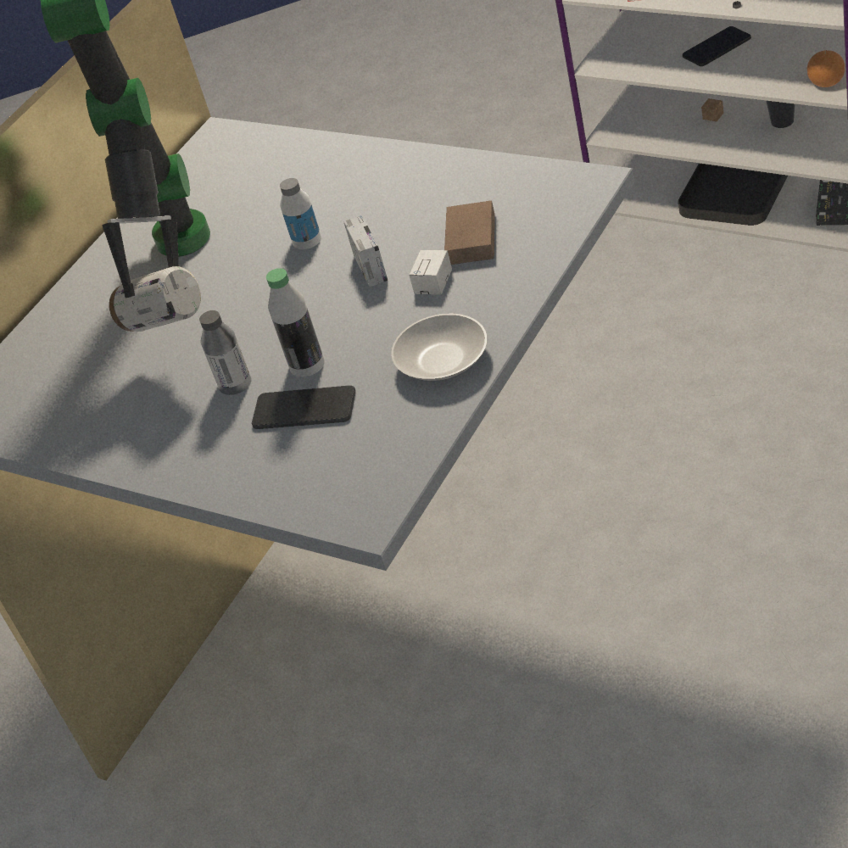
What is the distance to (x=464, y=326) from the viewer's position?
7.892 feet

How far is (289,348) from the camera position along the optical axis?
2.39 meters

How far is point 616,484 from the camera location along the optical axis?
3.41 m

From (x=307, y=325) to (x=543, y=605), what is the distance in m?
1.05

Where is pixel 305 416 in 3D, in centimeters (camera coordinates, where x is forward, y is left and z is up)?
(235.0, 16.8, 1.0)

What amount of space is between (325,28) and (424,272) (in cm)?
274.2

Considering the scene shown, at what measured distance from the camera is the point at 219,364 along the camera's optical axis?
2.39 meters

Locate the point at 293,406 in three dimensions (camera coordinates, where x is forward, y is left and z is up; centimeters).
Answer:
(237.1, 18.6, 2.5)

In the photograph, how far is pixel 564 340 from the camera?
12.347 feet

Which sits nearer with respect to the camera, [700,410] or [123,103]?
[123,103]

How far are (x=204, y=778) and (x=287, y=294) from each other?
1.14 metres

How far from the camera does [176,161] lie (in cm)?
262.9

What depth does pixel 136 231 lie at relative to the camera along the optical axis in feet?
9.16

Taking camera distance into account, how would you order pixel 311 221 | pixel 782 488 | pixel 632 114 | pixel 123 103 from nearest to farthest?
1. pixel 123 103
2. pixel 311 221
3. pixel 782 488
4. pixel 632 114

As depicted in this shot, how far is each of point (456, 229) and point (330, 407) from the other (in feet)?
1.29

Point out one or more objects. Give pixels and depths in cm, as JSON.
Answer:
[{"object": "box", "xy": [470, 232], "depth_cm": 254.9}, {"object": "bottle", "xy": [298, 215], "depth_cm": 261.2}]

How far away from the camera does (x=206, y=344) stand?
237.4 centimetres

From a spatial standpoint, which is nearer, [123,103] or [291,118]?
[123,103]
